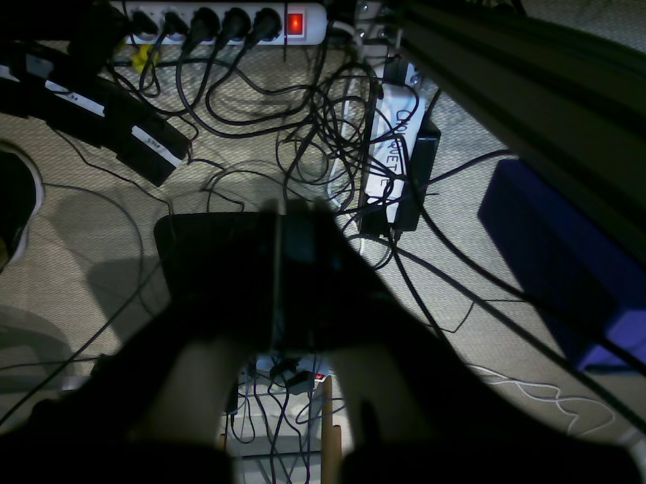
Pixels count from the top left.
shallower of pixel (19, 328) and the shoe at (3, 191)	The shoe at (3, 191).
pixel (91, 302) z-depth	778 mm.
lens-to-pixel (441, 309) distance	928 mm.
sensor-to-pixel (305, 179) distance	637 mm.
